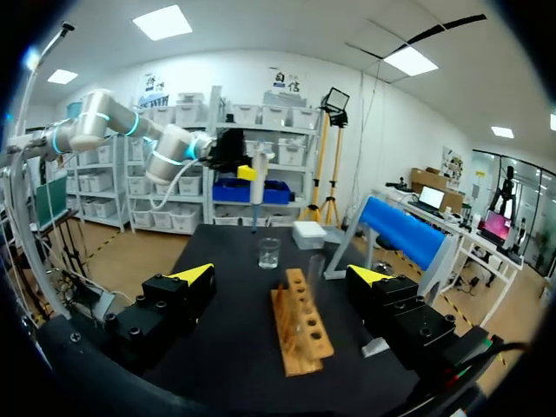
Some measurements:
measured depth of pixel (307, 344)	23 cm.
depth to the rack at (301, 326)	27 cm.
the rack at (301, 326) distance from pixel (307, 344)	4 cm.
pixel (354, 208) depth value	281 cm.
pixel (430, 220) depth estimate	139 cm.
